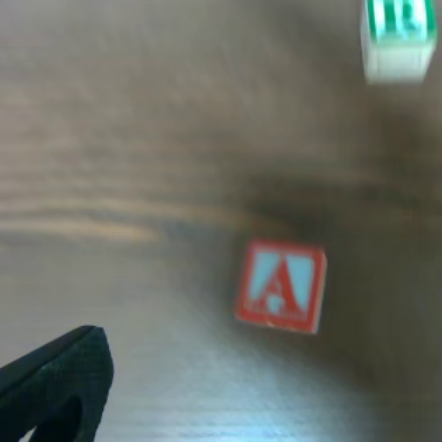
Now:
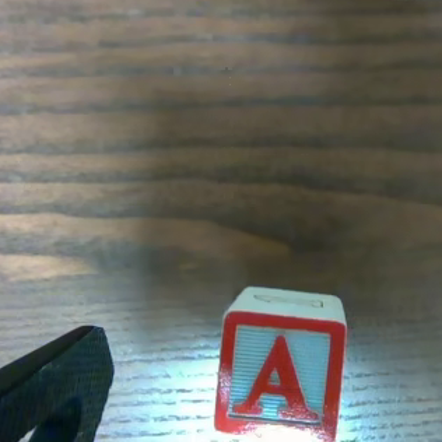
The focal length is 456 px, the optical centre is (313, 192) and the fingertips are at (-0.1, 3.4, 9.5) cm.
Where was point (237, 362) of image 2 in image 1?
[254, 273]
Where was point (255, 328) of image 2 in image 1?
[267, 251]
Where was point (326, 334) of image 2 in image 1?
[311, 260]
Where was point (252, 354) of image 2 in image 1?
[264, 268]
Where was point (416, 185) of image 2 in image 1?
[379, 191]
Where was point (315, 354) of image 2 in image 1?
[304, 272]
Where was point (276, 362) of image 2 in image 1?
[279, 275]
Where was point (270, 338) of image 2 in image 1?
[276, 259]
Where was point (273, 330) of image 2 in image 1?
[278, 254]
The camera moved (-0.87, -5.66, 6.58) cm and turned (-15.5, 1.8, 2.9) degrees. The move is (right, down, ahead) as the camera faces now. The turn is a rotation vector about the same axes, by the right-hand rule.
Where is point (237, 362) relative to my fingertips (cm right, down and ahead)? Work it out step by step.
Match in image 1: (254, 273)
Lens distortion: small
With the camera's turn undone = (254, 273) rotated by (15.5, -1.8, -2.9) degrees = (241, 152)
Parallax in y = 152 - 362 = -210 px
Pixels from centre = 152 - 192 = -40 px
Depth = (focal length * move down - pixels from centre * move ahead) / parallax = (456 * (-5.66) - (-40) * 6.58) / (-210) = (-2580.96 - (-263.2)) / (-210) = -2317.76 / (-210) = 11.0 cm
Right of the camera = (x - centre x) * depth / focal length = (237 - 313) * 11.0 / 456 = -1.8 cm
Down from the camera = (y - centre y) * depth / focal length = (362 - 192) * 11.0 / 456 = 4.1 cm
Offset = (right, down, depth) - fingertips = (-1.8, 4.1, 11.0) - (-0.1, 3.4, 9.5) = (-1.7, 0.7, 1.5) cm
Would closing now pinch that exact spot? maybe
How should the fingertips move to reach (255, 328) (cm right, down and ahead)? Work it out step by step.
Match in image 1: (267, 251)
Lens distortion: small
With the camera's turn undone = (267, 251) rotated by (15.5, -1.8, -2.9) degrees = (252, 130)
Parallax in y = 130 - 328 = -198 px
Pixels from centre = 130 - 192 = -62 px
Depth = (focal length * move down - pixels from centre * move ahead) / parallax = (456 * (-5.66) - (-62) * 6.58) / (-198) = (-2580.96 - (-407.96)) / (-198) = -2173 / (-198) = 11.0 cm
Right of the camera = (x - centre x) * depth / focal length = (255 - 313) * 11.0 / 456 = -1.4 cm
Down from the camera = (y - centre y) * depth / focal length = (328 - 192) * 11.0 / 456 = 3.3 cm
Offset = (right, down, depth) - fingertips = (-1.4, 3.3, 11.0) - (-0.1, 3.4, 9.5) = (-1.3, -0.1, 1.5) cm
Would closing now pinch that exact spot? maybe
